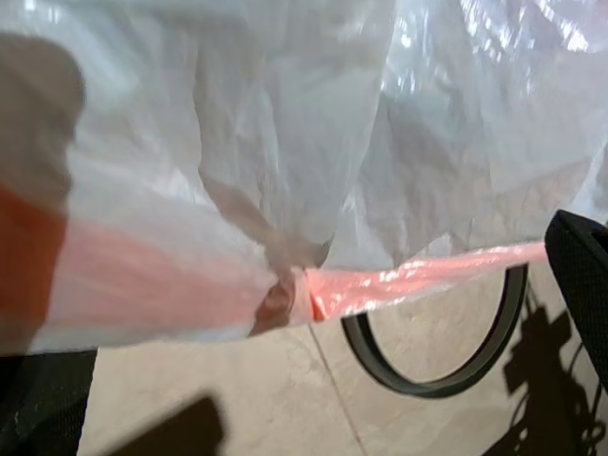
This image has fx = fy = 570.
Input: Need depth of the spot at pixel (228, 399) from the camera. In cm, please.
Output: 45.4 cm.
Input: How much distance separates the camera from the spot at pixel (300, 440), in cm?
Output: 49.7 cm.
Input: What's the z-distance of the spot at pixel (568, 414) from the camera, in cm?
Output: 74.1 cm.
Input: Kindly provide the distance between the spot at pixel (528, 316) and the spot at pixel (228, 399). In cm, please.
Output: 39.8 cm.
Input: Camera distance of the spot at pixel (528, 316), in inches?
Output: 26.8 in.
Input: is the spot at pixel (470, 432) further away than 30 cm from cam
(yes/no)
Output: Yes.
